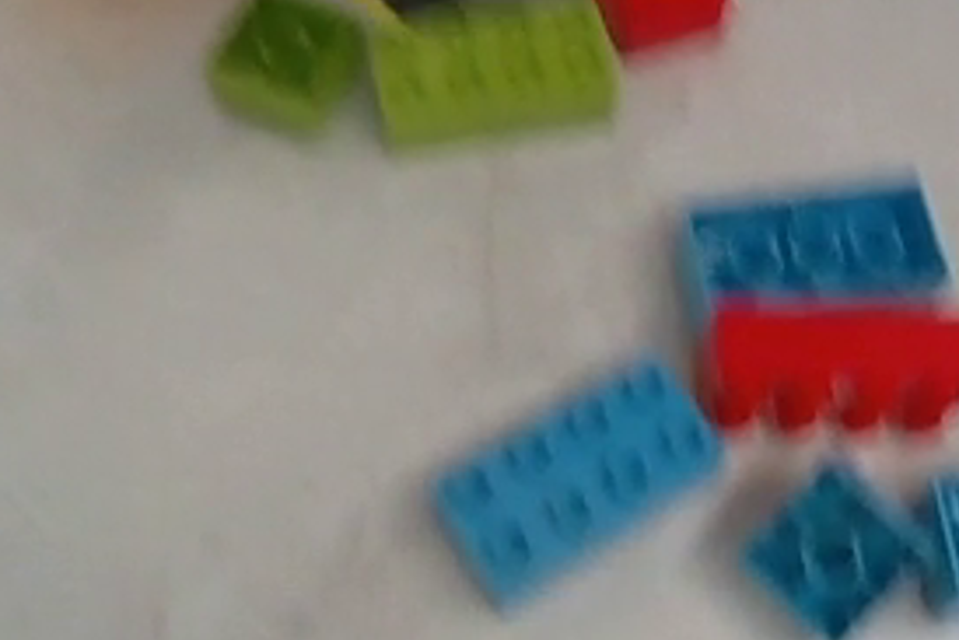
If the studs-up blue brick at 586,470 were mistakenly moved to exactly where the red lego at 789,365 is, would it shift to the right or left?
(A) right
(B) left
A
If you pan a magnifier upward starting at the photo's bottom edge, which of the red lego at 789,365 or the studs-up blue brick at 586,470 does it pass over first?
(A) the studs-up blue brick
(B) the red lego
A
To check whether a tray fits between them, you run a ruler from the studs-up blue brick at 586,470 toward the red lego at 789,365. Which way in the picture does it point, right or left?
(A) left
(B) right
B
